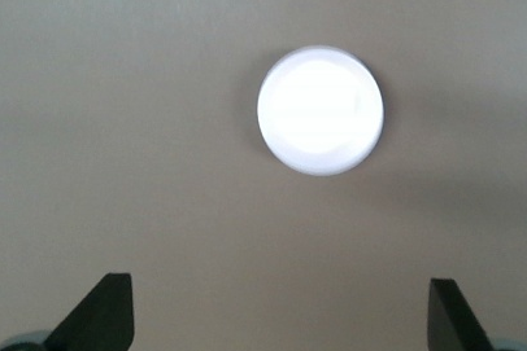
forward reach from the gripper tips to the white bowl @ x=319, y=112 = 352 mm
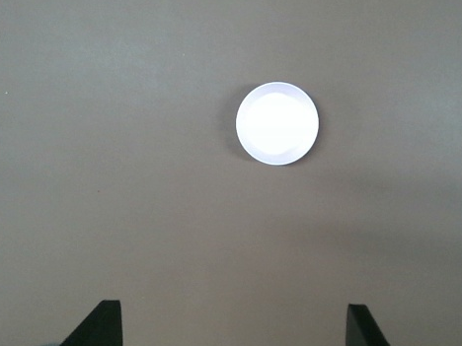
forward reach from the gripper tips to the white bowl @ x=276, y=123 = 431 mm
